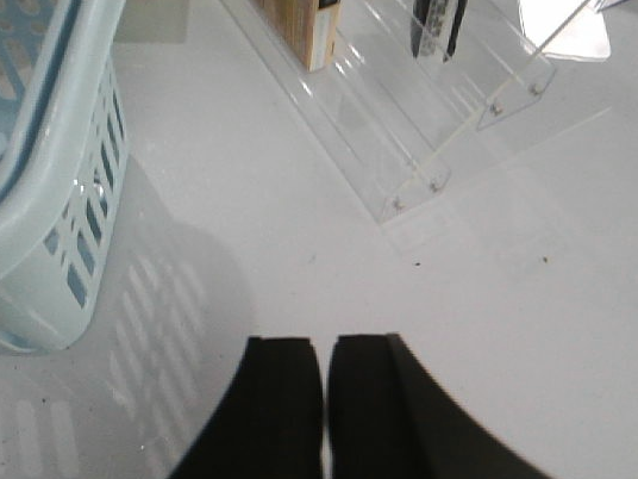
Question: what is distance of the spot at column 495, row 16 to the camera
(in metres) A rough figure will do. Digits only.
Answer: 0.51

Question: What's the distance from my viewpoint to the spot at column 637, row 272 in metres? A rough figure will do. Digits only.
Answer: 0.40

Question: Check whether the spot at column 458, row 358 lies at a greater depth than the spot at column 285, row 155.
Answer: No.

